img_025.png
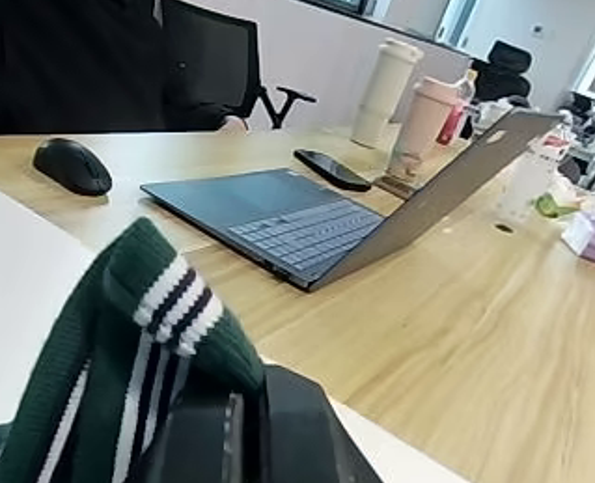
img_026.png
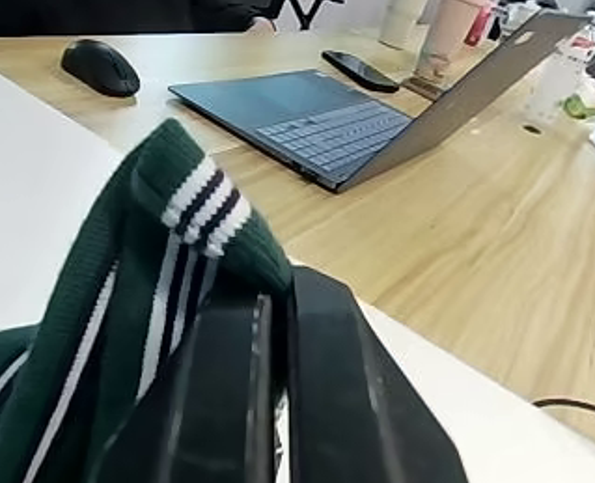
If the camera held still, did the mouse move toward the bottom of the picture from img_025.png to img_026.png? no
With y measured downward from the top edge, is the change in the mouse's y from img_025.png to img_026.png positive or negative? negative
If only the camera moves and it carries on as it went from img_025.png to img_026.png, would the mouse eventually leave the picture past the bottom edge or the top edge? the top edge
